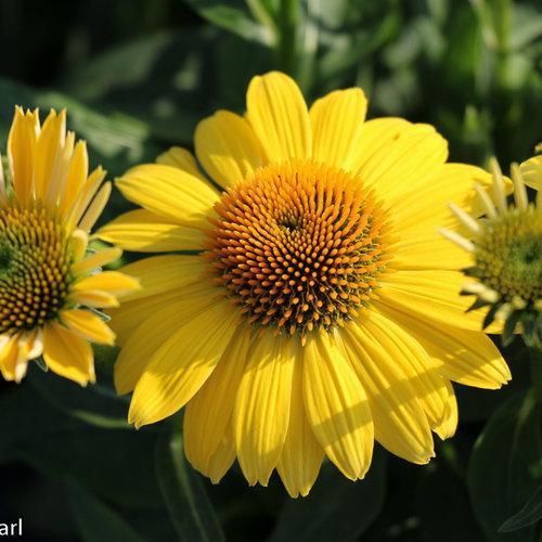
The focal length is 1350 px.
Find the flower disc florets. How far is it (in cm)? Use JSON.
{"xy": [298, 246], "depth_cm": 28.6}
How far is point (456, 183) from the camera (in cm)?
29.6
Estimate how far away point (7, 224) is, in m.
0.284
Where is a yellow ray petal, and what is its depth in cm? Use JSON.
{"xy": [263, 405], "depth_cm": 27.4}
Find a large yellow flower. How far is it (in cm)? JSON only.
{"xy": [298, 287], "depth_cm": 28.3}
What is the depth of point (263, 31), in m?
0.384
